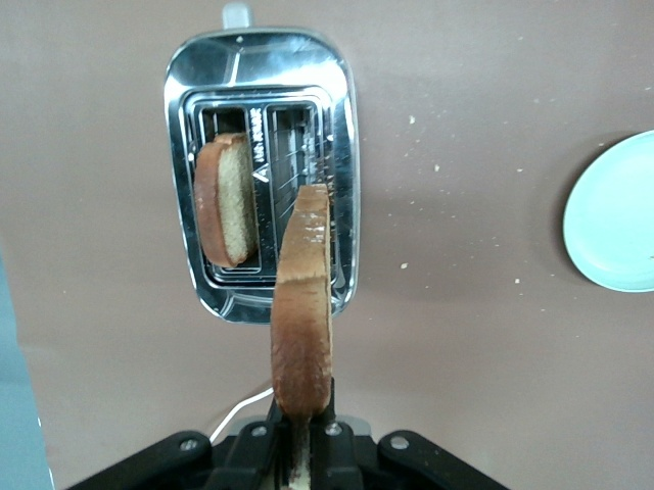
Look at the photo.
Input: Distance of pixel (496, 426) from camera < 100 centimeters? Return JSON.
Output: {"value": true}
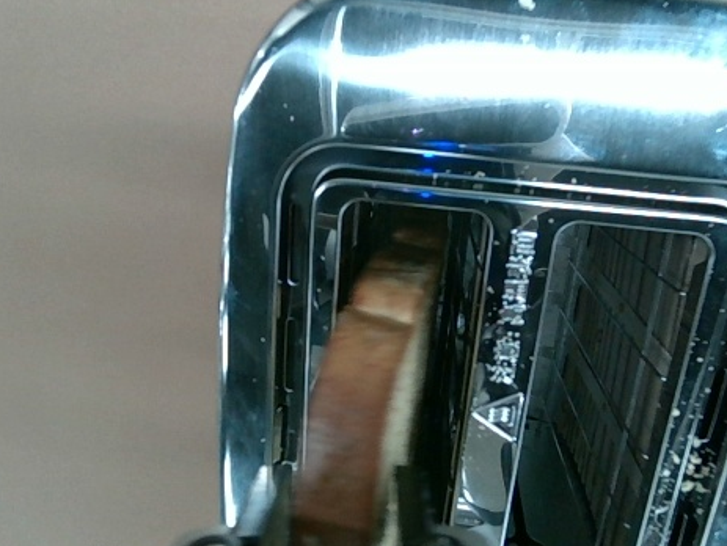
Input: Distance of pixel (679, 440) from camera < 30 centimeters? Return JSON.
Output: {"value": true}
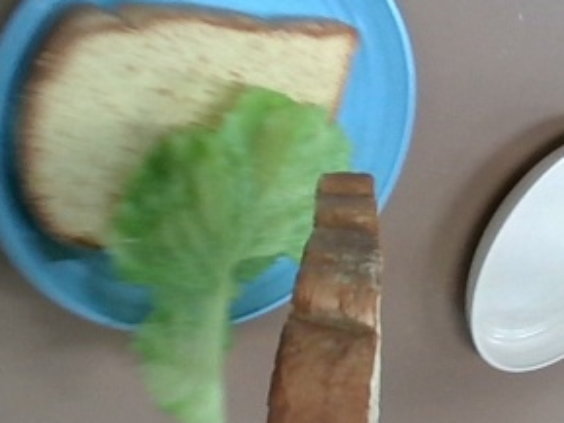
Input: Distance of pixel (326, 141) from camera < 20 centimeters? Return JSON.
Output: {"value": false}
